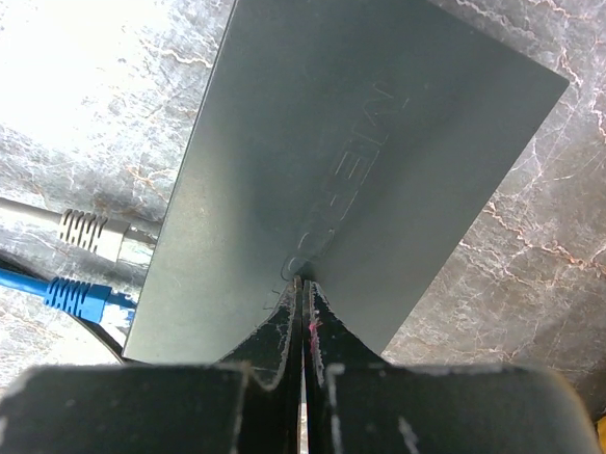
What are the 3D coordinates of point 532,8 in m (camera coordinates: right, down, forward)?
(0.077, -0.073, 0.135)

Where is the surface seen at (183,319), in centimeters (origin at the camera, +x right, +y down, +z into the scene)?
(-4.6, 3.6, 15.6)

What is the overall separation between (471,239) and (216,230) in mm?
109

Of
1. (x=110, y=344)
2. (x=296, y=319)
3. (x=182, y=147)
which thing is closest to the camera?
(x=296, y=319)

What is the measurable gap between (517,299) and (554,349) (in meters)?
0.046

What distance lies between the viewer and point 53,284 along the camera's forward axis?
0.160 meters

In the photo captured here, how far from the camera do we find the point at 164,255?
0.142m

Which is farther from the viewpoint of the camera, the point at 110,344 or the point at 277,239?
the point at 110,344

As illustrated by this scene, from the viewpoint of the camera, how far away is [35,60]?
135 mm

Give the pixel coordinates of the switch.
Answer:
[332, 162]

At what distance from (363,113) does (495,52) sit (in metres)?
0.042

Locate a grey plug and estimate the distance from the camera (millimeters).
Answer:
(93, 229), 147 millimeters

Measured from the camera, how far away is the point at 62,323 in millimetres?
185

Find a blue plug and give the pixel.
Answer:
(80,294)

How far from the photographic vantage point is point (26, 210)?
6.25 inches

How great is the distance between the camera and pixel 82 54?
135mm

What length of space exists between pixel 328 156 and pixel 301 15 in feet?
0.132

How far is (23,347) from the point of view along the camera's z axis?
0.624ft

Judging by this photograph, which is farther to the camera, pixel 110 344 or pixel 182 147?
pixel 110 344

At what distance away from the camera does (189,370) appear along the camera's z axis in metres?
0.034
